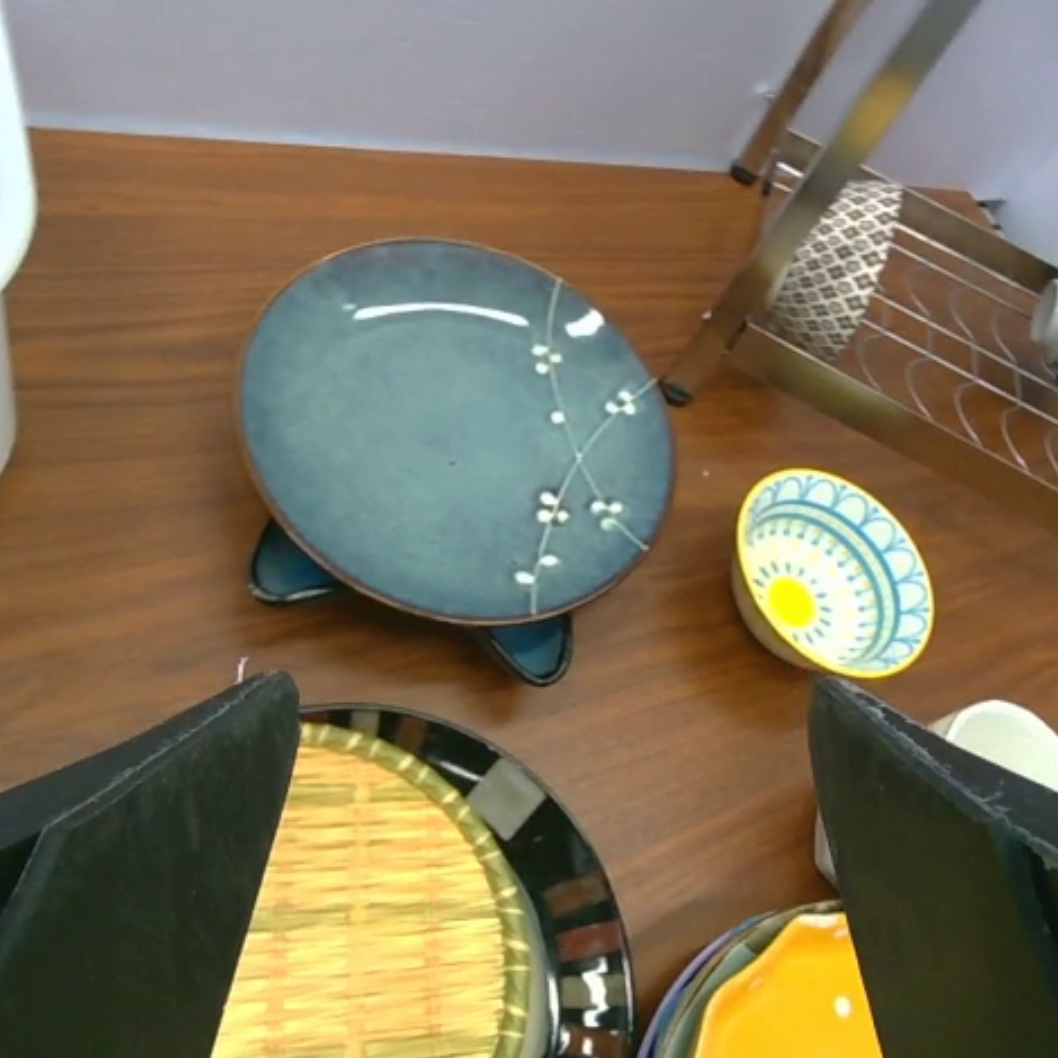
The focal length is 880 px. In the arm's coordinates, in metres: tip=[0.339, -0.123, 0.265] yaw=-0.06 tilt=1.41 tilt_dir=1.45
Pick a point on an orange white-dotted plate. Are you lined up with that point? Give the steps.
Orange white-dotted plate: pixel (788, 1018)
Spot straight below the gripper: (370, 908)
Offset right in the picture ≈ 0.166 m
Offset up in the picture ≈ -0.034 m
Picture right, in the arm's axes = (cos(yaw), sin(yaw)) = (cos(-0.06), sin(-0.06)) = (0.998, -0.060)
Picture up, in the arm's axes = (-sin(yaw), cos(yaw)) = (0.060, 0.998)
Move = offset right · picture right + offset up · picture up = 0.166 · (0.998, -0.060) + (-0.034) · (0.060, 0.998) = (0.164, -0.044) m
New position = tip + move = (0.339, -0.123) + (0.164, -0.044) = (0.503, -0.167) m
Length of the move = √(0.164² + (-0.044)²) = 0.170 m
Lined up (within 0.02 m)? 0.170 ≥ 0.02, so no
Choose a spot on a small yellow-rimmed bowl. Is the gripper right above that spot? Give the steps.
Small yellow-rimmed bowl: pixel (827, 584)
Spot straight below the gripper: (370, 908)
Offset right in the picture ≈ 0.240 m
Offset up in the picture ≈ 0.194 m
Picture right, in the arm's axes = (cos(yaw), sin(yaw)) = (cos(-0.06), sin(-0.06)) = (0.998, -0.060)
Picture up, in the arm's axes = (-sin(yaw), cos(yaw)) = (0.060, 0.998)
Move = offset right · picture right + offset up · picture up = 0.240 · (0.998, -0.060) + 0.194 · (0.060, 0.998) = (0.251, 0.179) m
New position = tip + move = (0.339, -0.123) + (0.251, 0.179) = (0.590, 0.056) m
Length of the move = √(0.251² + 0.179²) = 0.308 m
Lined up (within 0.02 m)? 0.308 ≥ 0.02, so no
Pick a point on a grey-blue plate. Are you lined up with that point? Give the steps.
Grey-blue plate: pixel (458, 433)
Spot straight below the gripper: (370, 908)
Offset right in the picture ≈ 0.012 m
Offset up in the picture ≈ 0.217 m
Picture right, in the arm's axes = (cos(yaw), sin(yaw)) = (cos(-0.06), sin(-0.06)) = (0.998, -0.060)
Picture up, in the arm's axes = (-sin(yaw), cos(yaw)) = (0.060, 0.998)
Move = offset right · picture right + offset up · picture up = 0.012 · (0.998, -0.060) + 0.217 · (0.060, 0.998) = (0.025, 0.216) m
New position = tip + move = (0.339, -0.123) + (0.025, 0.216) = (0.364, 0.093) m
Length of the move = √(0.025² + 0.216²) = 0.217 m
Lined up (within 0.02 m)? 0.217 ≥ 0.02, so no
